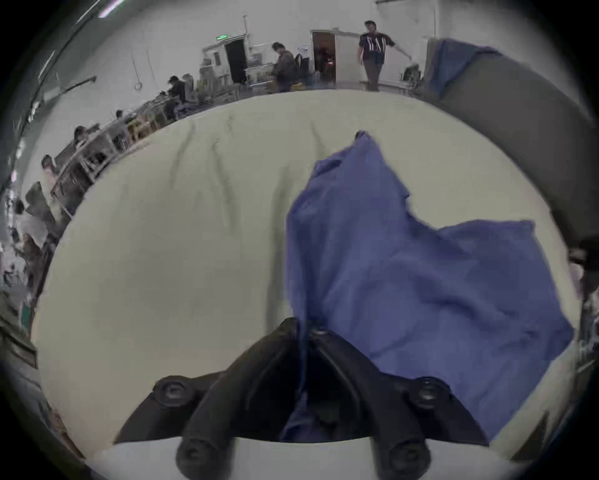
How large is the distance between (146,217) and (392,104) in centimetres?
93.3

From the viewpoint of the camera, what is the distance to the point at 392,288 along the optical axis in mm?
152

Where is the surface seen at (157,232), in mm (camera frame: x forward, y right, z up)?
(203, -205, 12)

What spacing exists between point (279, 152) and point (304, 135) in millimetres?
86

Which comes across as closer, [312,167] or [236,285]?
[236,285]

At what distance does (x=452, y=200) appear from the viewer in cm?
20.5

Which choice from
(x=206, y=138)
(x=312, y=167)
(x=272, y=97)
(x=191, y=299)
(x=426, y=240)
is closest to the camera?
(x=191, y=299)

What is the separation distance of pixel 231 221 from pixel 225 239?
2.7cm

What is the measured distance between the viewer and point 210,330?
132 mm

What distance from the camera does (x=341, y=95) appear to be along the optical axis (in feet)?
2.060

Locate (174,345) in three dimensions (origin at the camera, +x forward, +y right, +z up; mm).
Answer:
(121, -118, -99)

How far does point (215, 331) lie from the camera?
0.432 ft

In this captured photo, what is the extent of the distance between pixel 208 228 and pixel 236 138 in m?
0.269

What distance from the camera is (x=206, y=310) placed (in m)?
0.143

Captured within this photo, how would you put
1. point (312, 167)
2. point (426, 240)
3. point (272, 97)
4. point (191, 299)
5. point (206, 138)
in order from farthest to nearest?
point (272, 97)
point (206, 138)
point (312, 167)
point (426, 240)
point (191, 299)

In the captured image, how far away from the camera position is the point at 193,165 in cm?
30.1

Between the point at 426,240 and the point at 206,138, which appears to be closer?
the point at 426,240

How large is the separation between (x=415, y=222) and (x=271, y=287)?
0.606 feet

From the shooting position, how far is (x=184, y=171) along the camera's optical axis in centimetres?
29.2

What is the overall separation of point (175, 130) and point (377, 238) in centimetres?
86.4

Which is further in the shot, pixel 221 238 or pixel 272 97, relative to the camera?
pixel 272 97

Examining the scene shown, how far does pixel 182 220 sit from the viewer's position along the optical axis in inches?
8.30

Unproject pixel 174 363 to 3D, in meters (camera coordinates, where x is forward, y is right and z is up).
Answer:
(0.111, -0.116, -0.114)
